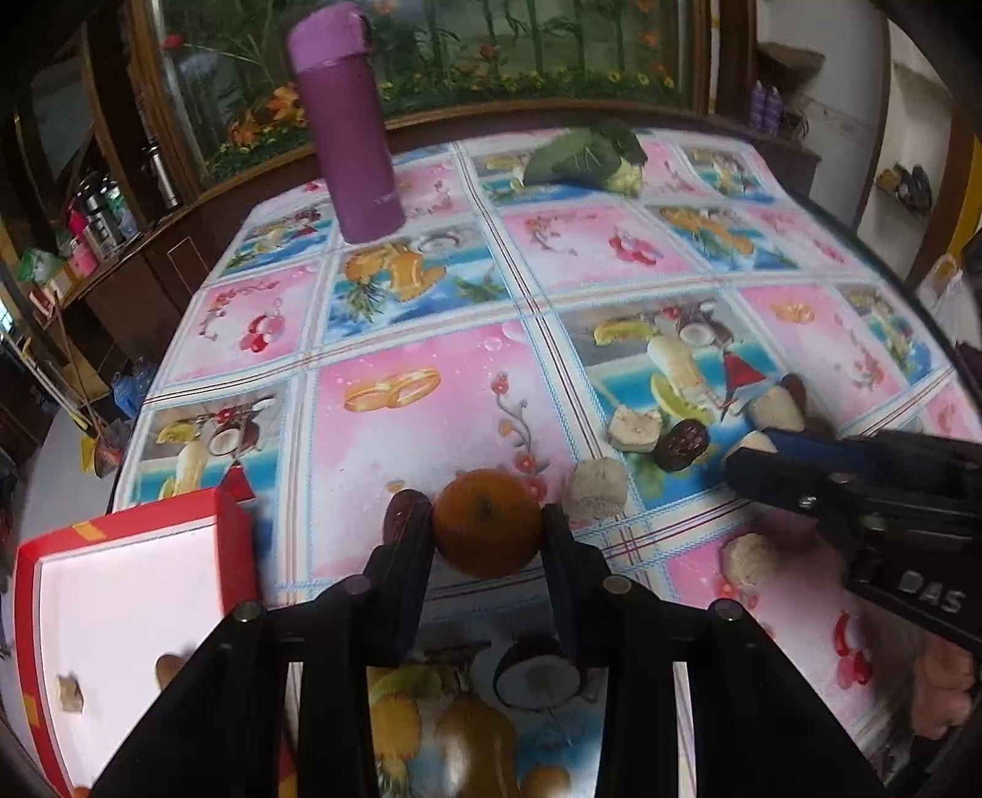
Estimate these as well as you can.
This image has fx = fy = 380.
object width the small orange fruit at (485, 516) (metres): 0.03
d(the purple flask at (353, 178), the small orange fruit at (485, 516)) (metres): 0.30
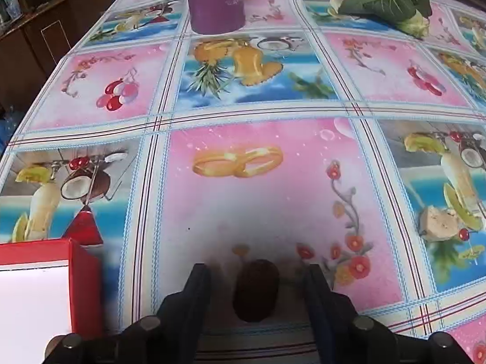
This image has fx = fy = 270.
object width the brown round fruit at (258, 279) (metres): 0.02
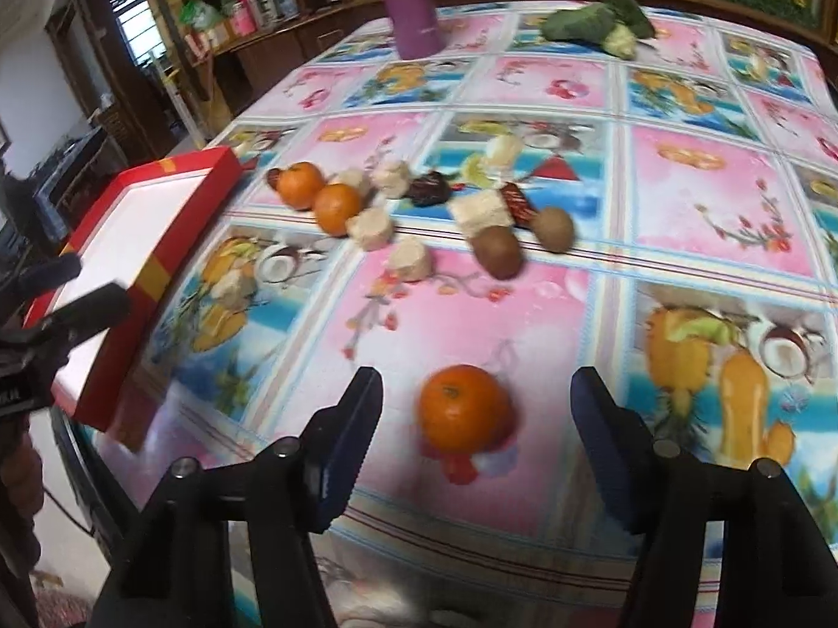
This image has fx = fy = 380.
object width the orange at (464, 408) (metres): 0.03
